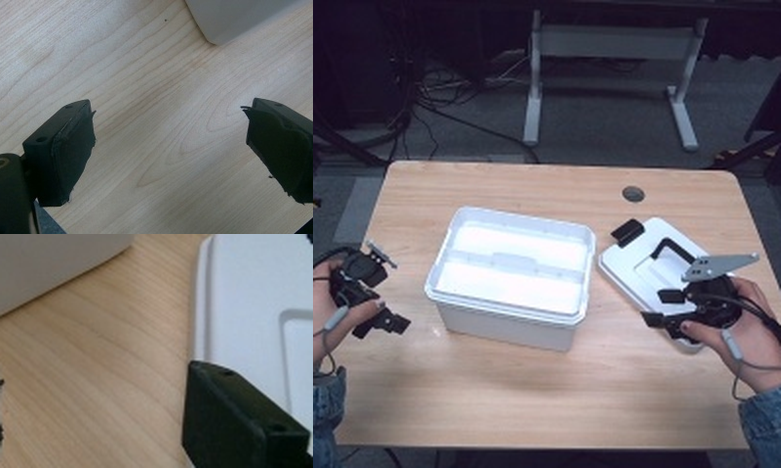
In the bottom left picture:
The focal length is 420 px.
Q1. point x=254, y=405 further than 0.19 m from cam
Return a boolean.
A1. False

